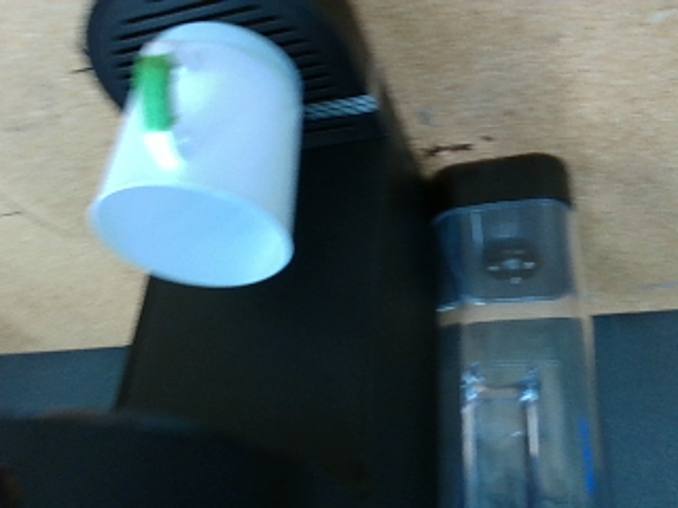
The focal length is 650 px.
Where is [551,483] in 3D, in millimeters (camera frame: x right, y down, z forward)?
(78, 90, 254)

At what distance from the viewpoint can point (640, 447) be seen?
1.513 ft

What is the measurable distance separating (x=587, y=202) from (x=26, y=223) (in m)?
0.38

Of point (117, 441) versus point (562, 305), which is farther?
point (562, 305)

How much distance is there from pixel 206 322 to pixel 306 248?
0.05 metres

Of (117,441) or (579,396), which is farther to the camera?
(579,396)

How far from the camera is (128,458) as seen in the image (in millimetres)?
149

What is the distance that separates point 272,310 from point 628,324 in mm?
340

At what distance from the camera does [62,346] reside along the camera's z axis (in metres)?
0.68

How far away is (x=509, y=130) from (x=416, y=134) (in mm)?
49

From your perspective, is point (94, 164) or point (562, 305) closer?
point (562, 305)

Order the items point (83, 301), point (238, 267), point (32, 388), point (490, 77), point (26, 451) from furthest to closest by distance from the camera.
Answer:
point (32, 388), point (83, 301), point (490, 77), point (238, 267), point (26, 451)

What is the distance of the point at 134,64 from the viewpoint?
280 millimetres

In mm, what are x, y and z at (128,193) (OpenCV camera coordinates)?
(-81, -22, 237)

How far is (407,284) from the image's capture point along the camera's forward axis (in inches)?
11.90

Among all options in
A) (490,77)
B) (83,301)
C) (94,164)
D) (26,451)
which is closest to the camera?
(26,451)

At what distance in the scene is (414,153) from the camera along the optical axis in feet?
1.17

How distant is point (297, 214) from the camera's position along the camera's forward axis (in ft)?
0.98

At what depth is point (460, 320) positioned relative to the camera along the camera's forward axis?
33.3cm

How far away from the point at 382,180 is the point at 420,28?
0.226 ft

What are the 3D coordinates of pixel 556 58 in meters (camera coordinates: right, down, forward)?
(0.094, -0.089, 0.296)

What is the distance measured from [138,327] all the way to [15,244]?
259 mm

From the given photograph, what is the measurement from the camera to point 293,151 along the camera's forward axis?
259 mm
